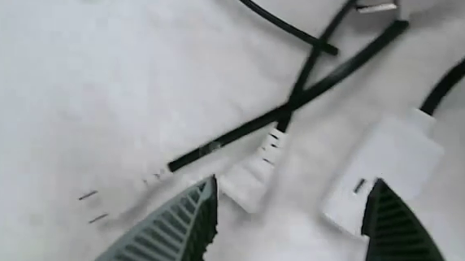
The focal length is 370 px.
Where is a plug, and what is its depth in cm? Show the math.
Position in the image: (397, 154)
Endpoints: (355, 152), (417, 195)
Size in pixels = √((417 − 355)² + (195 − 152)²) = 75 px
Physical size ≈ 3.0 cm
Depth = focal length × physical size ÷ size in pixels = 370 × 3.0 ÷ 75 = 14.8 cm
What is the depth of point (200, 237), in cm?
10.7
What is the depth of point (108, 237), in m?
0.183
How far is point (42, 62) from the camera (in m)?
0.170
